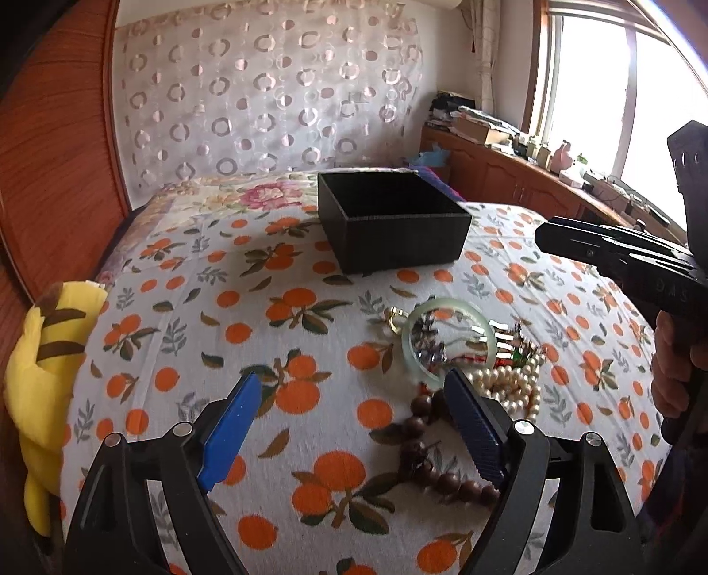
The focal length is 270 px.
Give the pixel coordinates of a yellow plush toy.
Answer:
(49, 367)

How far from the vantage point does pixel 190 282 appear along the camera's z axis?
22.7 centimetres

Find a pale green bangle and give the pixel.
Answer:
[447, 339]

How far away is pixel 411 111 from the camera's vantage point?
1799 mm

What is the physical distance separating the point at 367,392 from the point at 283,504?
8.6 cm

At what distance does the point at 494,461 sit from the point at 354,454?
0.301 feet

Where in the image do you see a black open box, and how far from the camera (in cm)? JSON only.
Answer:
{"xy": [394, 221], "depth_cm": 21.7}

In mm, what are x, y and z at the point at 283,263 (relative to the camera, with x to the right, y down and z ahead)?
(-67, -36, 254)

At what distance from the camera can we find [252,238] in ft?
0.936

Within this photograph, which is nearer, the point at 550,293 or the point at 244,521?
the point at 244,521

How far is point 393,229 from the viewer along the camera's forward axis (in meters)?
0.223

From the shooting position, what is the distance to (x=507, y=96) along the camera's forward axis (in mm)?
1386

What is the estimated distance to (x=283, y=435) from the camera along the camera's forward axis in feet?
0.457

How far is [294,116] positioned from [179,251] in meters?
1.880

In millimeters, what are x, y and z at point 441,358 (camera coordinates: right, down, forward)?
(59, 38, 172)

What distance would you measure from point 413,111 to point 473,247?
213.8cm

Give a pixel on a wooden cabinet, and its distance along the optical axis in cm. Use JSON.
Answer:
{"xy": [509, 182], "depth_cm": 130.9}

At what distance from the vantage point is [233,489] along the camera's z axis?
0.111 m

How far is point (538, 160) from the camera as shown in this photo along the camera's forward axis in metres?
1.301

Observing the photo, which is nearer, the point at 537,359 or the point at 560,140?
the point at 537,359

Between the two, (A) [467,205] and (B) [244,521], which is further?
(A) [467,205]

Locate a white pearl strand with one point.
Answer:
[509,389]
